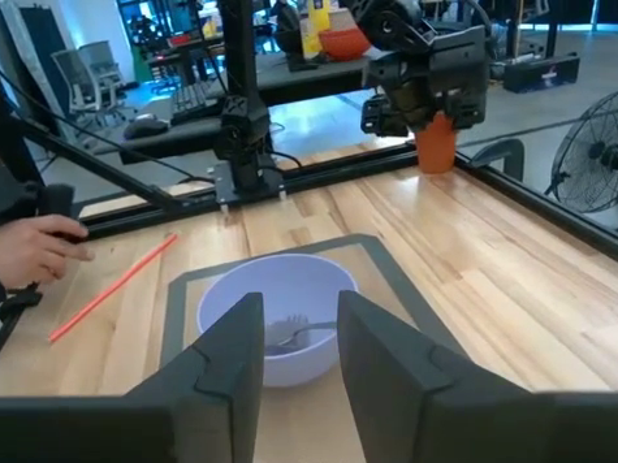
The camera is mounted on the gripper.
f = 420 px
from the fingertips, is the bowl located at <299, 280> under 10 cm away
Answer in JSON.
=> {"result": false}
